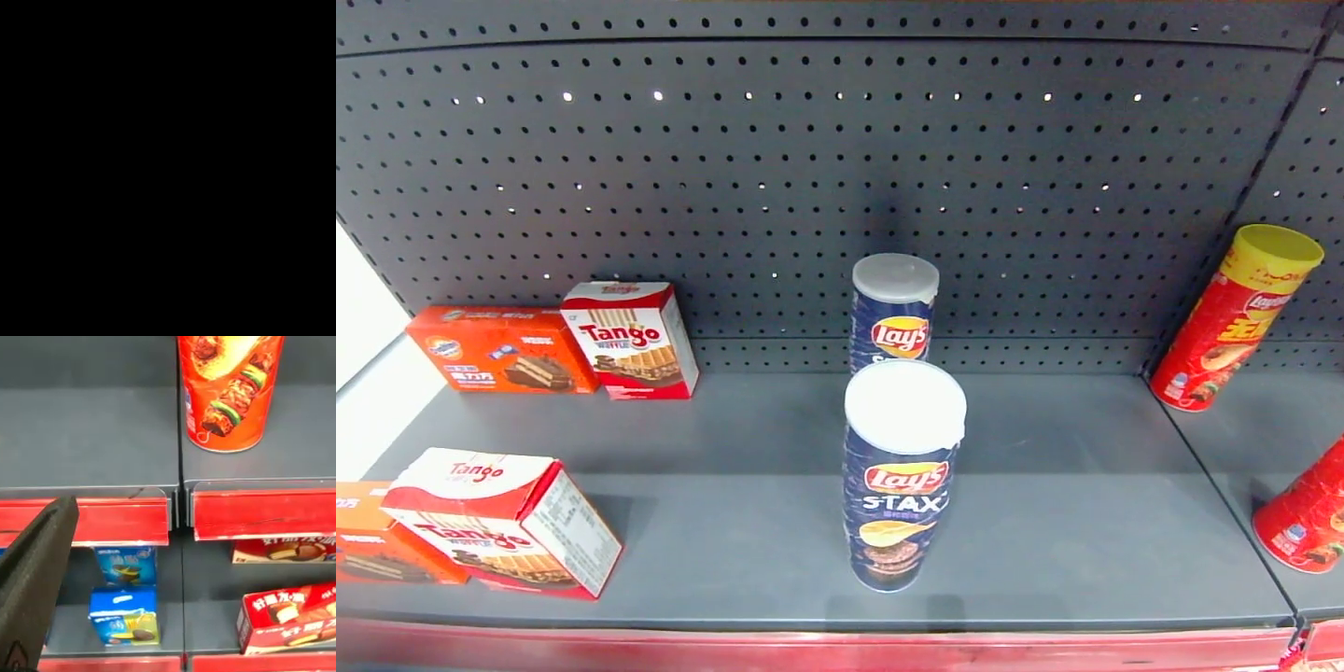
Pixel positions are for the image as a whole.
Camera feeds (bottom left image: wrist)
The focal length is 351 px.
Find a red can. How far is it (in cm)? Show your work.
Pixel: (228, 379)
Edge pixels: (184, 389), (272, 389)
Span in the image = 272 − 184 = 88 px
Actual span ≈ 6.6 cm
Distance = focal length × actual span / span in the image = 351 × 6.6 / 88 = 26.3 cm
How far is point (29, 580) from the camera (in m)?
0.085
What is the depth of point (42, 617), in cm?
9.2
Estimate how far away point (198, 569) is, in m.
0.677
